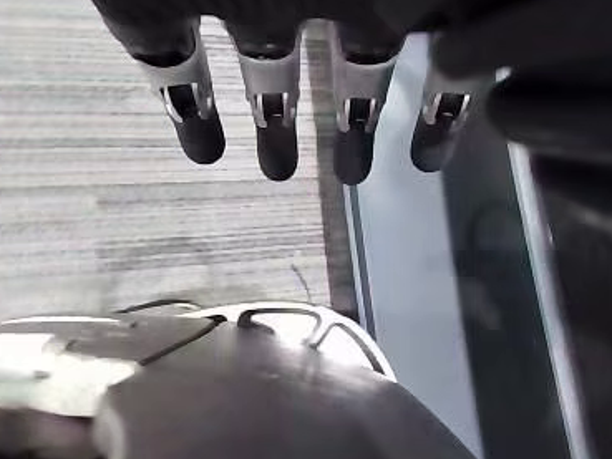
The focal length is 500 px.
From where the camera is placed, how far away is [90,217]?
54.9 centimetres

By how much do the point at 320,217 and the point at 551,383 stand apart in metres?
0.305

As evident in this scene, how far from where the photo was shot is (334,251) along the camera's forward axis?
1.941 ft

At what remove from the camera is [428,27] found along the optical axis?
0.246ft

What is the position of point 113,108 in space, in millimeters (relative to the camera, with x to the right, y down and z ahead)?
(-204, -127, 576)

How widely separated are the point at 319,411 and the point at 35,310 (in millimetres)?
510

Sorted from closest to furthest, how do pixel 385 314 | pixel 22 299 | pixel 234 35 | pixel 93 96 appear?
pixel 234 35 → pixel 385 314 → pixel 22 299 → pixel 93 96

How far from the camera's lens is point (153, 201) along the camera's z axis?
565 millimetres

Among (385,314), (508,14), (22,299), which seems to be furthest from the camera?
(22,299)

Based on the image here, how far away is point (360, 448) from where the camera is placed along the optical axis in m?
0.082

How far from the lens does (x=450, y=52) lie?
7.6cm

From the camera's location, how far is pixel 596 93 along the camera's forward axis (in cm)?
6.3

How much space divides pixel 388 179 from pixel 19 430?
0.417 metres

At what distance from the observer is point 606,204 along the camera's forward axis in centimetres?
6.9

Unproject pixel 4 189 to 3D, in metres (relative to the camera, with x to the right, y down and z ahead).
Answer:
(-0.303, -0.037, 0.538)

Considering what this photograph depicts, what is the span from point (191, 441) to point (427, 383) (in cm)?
40.2

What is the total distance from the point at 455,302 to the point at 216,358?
391 millimetres

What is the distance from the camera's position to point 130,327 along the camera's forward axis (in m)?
0.196

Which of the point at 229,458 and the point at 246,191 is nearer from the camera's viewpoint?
the point at 229,458

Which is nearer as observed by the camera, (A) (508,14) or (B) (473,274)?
(A) (508,14)

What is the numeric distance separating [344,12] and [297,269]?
502mm

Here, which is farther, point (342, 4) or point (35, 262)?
point (35, 262)

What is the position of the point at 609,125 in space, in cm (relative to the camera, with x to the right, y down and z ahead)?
(3.7, -1.3, 6.2)
